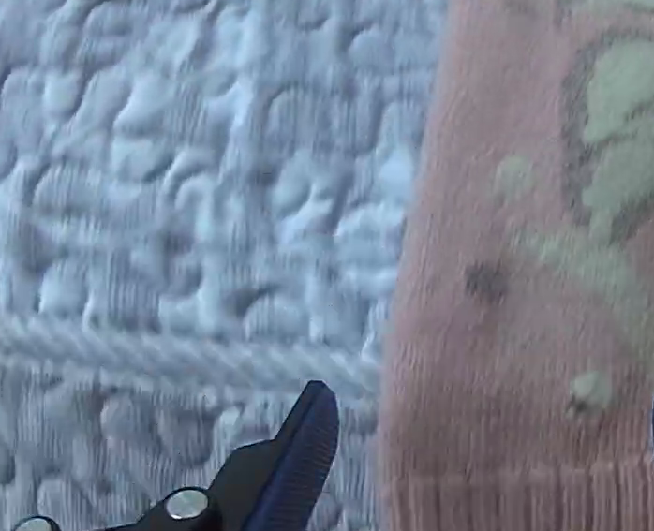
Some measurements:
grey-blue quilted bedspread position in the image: x=73, y=88
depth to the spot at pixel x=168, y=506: 0.08 m
